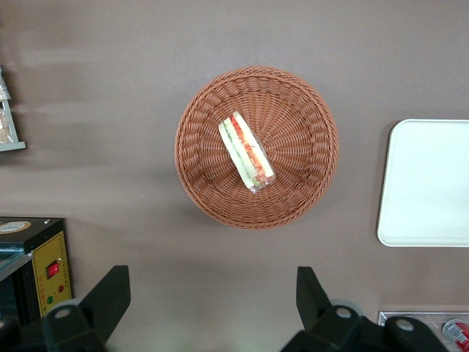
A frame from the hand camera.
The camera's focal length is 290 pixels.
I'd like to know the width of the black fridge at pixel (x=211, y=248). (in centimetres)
Black fridge not found.

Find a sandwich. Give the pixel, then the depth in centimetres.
(x=247, y=152), 47.1 cm

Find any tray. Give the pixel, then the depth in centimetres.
(x=429, y=184), 57.9 cm

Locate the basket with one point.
(x=311, y=143)

